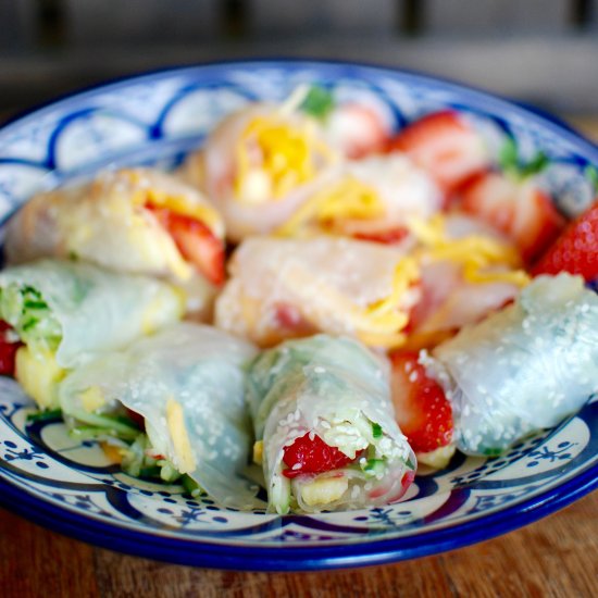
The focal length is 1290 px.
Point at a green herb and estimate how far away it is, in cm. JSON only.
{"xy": [518, 164], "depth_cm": 55.0}
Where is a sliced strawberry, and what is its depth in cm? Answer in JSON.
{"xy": [514, 211], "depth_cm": 52.8}
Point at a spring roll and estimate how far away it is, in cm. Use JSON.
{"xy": [127, 229], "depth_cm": 47.0}
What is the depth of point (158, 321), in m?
0.465
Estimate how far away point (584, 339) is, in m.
0.426
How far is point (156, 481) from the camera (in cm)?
41.9
